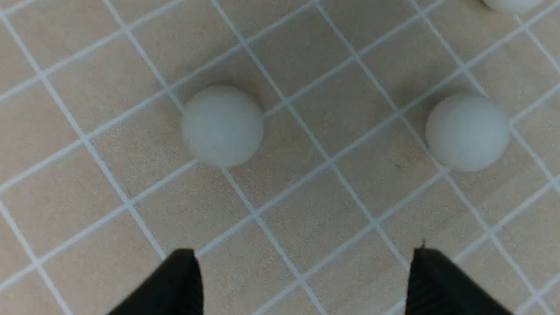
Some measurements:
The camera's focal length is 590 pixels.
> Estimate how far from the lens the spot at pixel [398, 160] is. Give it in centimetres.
31.4 centimeters
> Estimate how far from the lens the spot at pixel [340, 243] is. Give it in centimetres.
30.0 centimeters
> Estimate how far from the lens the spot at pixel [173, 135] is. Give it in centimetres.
30.4 centimeters
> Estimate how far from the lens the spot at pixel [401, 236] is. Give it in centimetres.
30.4 centimeters
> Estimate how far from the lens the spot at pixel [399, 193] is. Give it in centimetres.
30.9 centimeters
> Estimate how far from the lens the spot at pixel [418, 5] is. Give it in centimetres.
33.8 centimeters
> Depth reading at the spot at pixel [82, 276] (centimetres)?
28.3 centimeters
